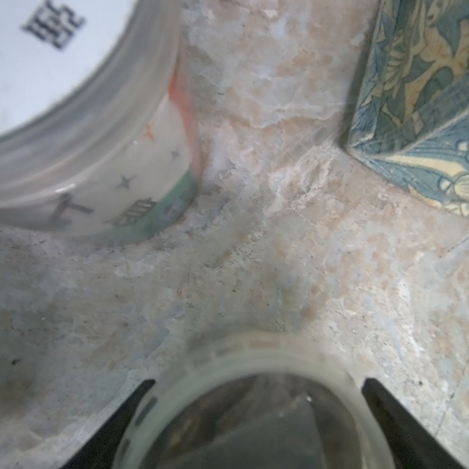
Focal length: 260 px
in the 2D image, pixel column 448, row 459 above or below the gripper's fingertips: Below
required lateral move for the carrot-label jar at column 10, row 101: Left
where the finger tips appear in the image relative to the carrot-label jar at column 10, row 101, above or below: Below
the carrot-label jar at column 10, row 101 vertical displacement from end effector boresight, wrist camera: Up: 8.8 cm
